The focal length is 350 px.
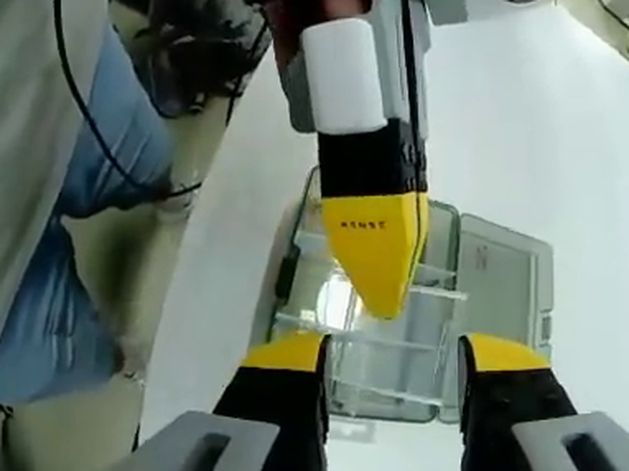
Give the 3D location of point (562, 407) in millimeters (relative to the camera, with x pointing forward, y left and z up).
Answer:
(58, -54, -43)

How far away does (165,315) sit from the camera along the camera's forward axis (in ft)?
0.774

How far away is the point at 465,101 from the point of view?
1.141 feet

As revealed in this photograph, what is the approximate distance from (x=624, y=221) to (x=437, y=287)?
14.35 inches

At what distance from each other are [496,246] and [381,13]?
9.88 inches

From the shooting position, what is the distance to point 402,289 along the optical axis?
0.107 metres

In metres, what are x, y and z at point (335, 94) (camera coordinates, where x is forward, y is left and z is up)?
(0.085, -0.005, 0.036)

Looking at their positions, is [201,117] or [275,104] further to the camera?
[201,117]

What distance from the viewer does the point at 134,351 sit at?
810 mm

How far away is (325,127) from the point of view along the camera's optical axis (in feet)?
0.297

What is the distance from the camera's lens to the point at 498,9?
10.5 cm

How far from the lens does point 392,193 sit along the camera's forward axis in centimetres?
9.2

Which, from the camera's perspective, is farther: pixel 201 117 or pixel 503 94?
pixel 201 117

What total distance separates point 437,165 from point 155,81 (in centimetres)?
98.4

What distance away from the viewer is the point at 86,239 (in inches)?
33.92

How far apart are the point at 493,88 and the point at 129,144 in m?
0.457

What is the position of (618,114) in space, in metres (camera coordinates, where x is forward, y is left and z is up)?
(0.435, -0.563, 0.211)

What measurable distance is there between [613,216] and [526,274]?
23.3cm

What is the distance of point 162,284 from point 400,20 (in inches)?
36.94

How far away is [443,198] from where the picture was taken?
0.304 metres

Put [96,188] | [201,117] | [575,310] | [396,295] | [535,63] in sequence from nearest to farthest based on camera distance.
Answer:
1. [396,295]
2. [575,310]
3. [96,188]
4. [535,63]
5. [201,117]

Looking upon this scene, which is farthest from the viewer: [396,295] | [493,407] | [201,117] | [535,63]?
[201,117]

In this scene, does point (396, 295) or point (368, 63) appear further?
point (396, 295)
